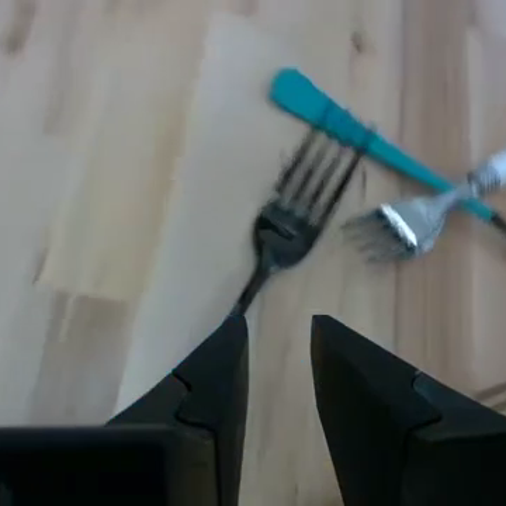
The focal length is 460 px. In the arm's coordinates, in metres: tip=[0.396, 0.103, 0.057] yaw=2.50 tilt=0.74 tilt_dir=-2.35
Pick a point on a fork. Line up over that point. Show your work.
Fork: at (293, 212)
Where the gripper would land: (246, 371)
Offset right in the picture ~ 0.019 m
Offset up in the picture ~ 0.064 m
Picture right, in the arm's axes = (cos(yaw), sin(yaw)) = (cos(2.50), sin(2.50)) = (-0.801, 0.598)
Picture up, in the arm's axes = (-sin(yaw), cos(yaw)) = (-0.598, -0.801)
Move = offset right * picture right + offset up * picture up = 0.019 * (-0.801, 0.598) + 0.064 * (-0.598, -0.801) = (-0.053, -0.040) m
New position = tip + move = (0.396, 0.103) + (-0.053, -0.040) = (0.343, 0.063) m
Length of the move = sqrt((-0.053)**2 + (-0.040)**2) = 0.066 m
Lined up before the move (within 0.02 m)? 0.066 >= 0.02, so no
